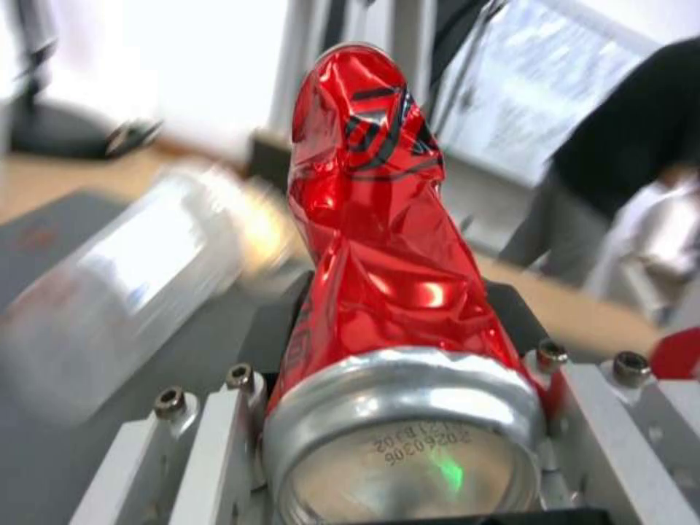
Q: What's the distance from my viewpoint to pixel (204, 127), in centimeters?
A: 57.4
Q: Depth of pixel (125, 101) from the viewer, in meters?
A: 0.576
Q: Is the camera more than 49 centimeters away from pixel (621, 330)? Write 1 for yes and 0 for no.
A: 1
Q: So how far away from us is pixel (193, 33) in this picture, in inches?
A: 20.9
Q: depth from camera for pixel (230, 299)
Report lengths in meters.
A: 0.350
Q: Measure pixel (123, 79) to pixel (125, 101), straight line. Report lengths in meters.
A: 0.025
